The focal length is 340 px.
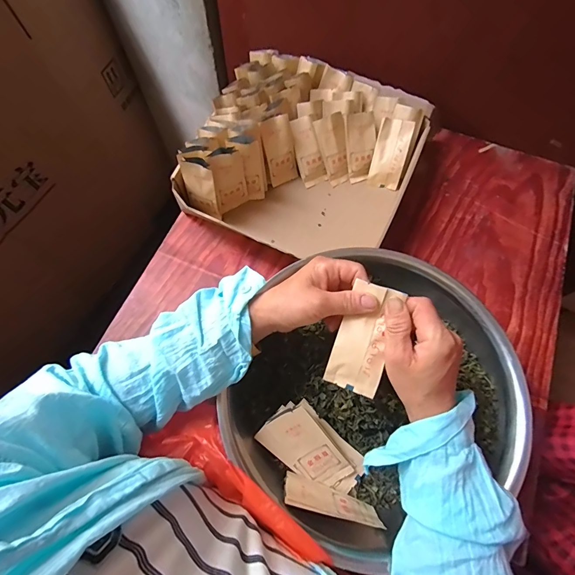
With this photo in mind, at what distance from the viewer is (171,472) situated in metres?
0.284

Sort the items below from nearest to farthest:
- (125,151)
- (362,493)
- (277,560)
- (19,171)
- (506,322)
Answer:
(277,560)
(362,493)
(506,322)
(19,171)
(125,151)

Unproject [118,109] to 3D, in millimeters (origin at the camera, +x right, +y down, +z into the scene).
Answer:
(-408, -431, 833)

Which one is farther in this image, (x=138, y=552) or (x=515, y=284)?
(x=515, y=284)

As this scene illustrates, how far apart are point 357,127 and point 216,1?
0.350m

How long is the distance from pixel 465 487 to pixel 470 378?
0.494ft

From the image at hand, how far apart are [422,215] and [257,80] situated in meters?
0.351

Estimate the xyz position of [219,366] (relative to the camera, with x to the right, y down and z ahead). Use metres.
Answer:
(-0.069, 0.080, 0.349)

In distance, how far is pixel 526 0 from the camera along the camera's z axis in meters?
0.568

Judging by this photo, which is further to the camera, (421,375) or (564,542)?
(564,542)

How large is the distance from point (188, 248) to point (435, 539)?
0.475 meters

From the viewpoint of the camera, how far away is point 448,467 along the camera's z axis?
0.980 ft

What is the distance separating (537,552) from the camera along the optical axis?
0.460 metres

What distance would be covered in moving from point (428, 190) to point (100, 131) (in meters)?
0.750

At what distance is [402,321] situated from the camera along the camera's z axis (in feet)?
1.050

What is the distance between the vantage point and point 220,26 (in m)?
0.650

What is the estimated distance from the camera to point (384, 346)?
33.3cm

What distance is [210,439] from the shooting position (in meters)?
0.361

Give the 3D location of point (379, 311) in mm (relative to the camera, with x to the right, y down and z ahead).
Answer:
(90, 23, 337)

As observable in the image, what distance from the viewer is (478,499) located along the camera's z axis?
0.292 metres

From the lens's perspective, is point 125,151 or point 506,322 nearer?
point 506,322

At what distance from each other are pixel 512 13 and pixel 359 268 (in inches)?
23.36

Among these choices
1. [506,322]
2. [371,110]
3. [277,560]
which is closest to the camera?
[277,560]
